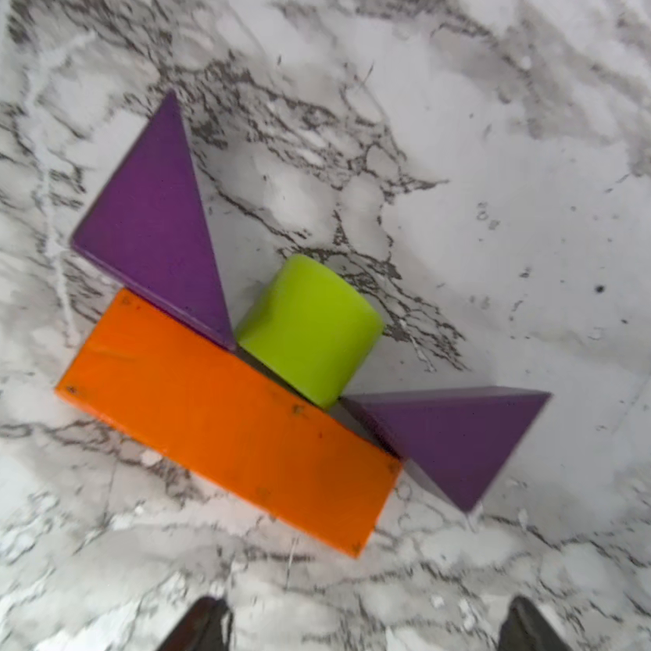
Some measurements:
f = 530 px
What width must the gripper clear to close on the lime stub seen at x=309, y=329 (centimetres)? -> 3.3 centimetres
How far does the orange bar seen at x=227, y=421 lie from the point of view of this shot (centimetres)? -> 13.8 centimetres
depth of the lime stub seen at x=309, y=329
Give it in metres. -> 0.143 metres
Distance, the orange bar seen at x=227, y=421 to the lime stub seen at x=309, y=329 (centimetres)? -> 3.1 centimetres
